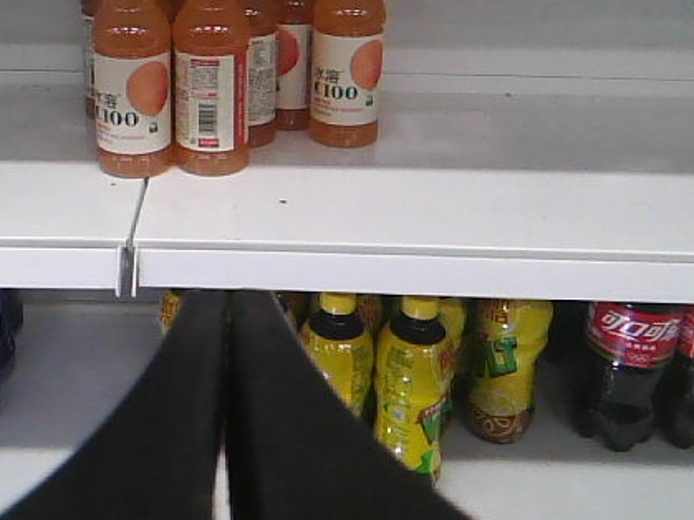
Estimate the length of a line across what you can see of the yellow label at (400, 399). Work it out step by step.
Actual size ≈ 5.5 cm
Opposite edges: (377, 397), (443, 405)
Apparent size = sqrt((443 - 377)^2 + (405 - 397)^2) = 66 px
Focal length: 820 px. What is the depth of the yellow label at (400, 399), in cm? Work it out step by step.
Depth = focal length * actual size / apparent size = 820 * 5.5 / 66 = 68.3 cm
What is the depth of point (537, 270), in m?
0.576
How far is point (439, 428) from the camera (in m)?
0.735
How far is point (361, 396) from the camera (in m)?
0.721
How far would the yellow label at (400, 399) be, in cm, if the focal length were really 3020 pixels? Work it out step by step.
Depth = focal length * actual size / apparent size = 3020 * 5.5 / 66 = 251.7 cm
